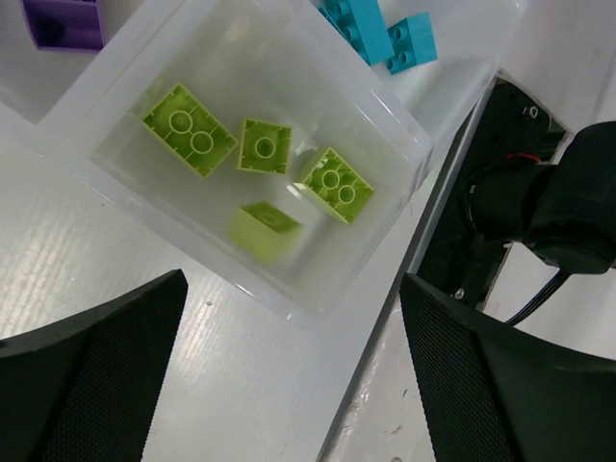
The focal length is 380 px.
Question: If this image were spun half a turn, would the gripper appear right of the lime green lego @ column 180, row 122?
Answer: no

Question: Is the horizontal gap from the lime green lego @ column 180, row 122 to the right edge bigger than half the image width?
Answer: yes

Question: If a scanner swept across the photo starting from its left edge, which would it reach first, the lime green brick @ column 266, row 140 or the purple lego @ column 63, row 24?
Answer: the purple lego

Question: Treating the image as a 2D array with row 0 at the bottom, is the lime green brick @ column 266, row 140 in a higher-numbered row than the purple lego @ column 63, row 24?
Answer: no

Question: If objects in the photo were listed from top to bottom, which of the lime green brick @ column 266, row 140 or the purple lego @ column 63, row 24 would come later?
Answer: the lime green brick

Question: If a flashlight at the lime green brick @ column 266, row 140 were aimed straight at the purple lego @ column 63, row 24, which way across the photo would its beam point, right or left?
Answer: left

